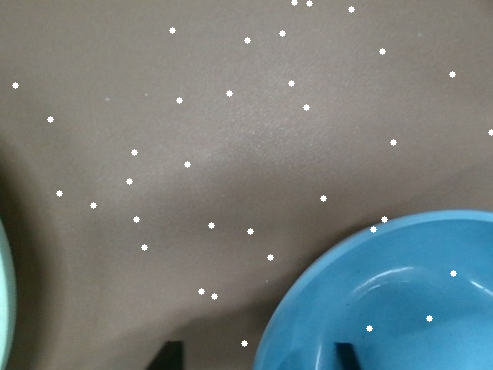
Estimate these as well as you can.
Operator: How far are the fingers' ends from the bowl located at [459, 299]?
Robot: About 3.5 inches.
